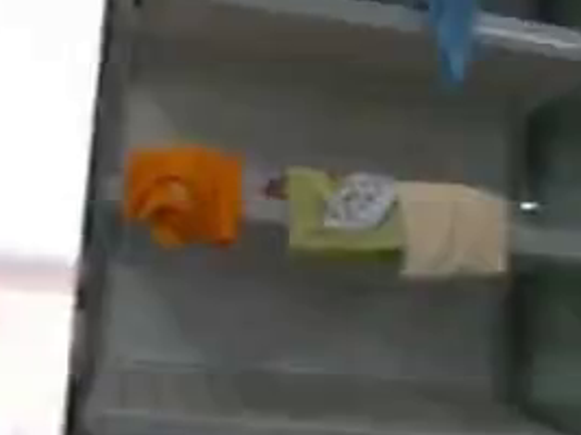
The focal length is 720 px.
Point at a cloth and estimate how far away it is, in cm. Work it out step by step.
Position in the image: (451, 214)
Opposite edges: (452, 183), (452, 277)
Apparent size = 277 - 183 = 94 px
Physical size ≈ 15.6 cm
Depth = focal length × physical size / apparent size = 720 × 15.6 / 94 = 119.5 cm
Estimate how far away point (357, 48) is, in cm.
131.9
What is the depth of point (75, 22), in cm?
163.6
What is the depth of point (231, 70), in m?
1.508
